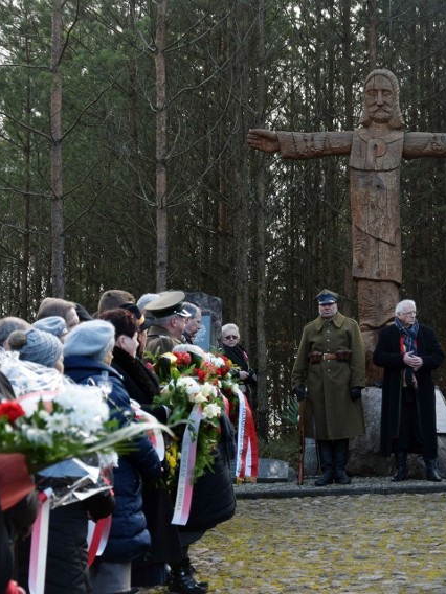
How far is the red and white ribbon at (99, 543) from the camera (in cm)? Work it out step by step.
Edges: (110, 514), (89, 567)
Physical size: about 26.2 cm
Apparent size = sqrt((110 - 89)^2 + (567 - 514)^2) = 57 px
Focal length: about 1260 px
Depth = focal length * physical size / apparent size = 1260 * 26.2 / 57 = 579.2 cm
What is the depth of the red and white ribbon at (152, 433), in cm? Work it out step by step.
Edges: (132, 401), (164, 459)
Physical size: about 33.8 cm
Apparent size = sqrt((164 - 132)^2 + (459 - 401)^2) = 66 px
Depth = focal length * physical size / apparent size = 1260 * 33.8 / 66 = 645.3 cm
